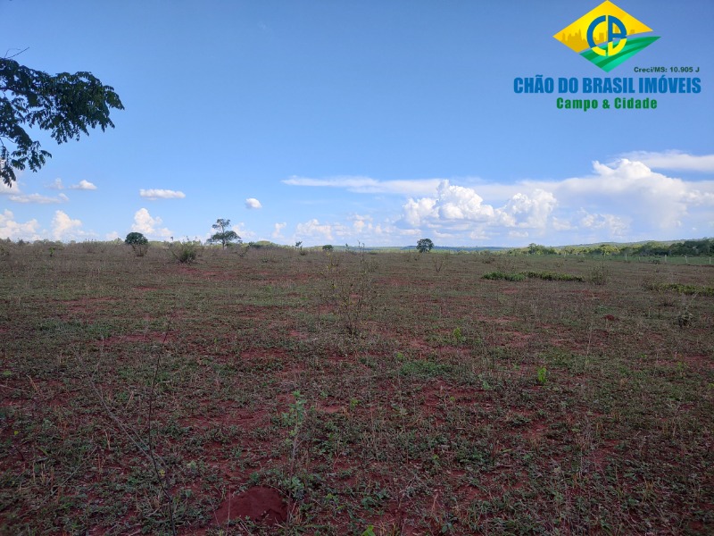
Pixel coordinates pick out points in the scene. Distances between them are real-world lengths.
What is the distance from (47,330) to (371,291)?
717cm

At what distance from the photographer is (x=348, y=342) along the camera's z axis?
23.4ft

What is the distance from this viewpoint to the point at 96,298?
10.1 m

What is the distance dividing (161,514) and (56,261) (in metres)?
17.8

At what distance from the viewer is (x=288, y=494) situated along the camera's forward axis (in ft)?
10.4

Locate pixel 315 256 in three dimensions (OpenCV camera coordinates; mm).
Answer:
(-2811, -756, 28062)

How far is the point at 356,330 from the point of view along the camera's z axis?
25.3 ft

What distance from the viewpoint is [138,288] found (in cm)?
1190

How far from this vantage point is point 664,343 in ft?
24.9

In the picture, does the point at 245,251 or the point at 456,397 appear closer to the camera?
the point at 456,397

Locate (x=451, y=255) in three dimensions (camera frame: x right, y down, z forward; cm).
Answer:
(815, -112, 3588)

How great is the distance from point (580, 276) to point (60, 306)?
18955 millimetres

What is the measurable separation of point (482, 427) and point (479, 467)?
71 centimetres

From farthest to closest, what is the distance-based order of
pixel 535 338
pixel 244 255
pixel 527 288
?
pixel 244 255, pixel 527 288, pixel 535 338

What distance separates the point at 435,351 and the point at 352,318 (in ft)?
7.70

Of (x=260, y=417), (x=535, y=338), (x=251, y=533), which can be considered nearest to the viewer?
(x=251, y=533)

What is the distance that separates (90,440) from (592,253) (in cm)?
5109

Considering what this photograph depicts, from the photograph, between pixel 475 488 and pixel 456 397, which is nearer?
pixel 475 488

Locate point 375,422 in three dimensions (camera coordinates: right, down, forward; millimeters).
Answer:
(189, 1600, 4281)

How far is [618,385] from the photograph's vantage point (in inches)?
216

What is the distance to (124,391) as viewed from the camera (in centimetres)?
490

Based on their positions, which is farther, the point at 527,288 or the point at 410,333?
the point at 527,288

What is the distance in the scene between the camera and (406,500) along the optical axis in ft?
10.6
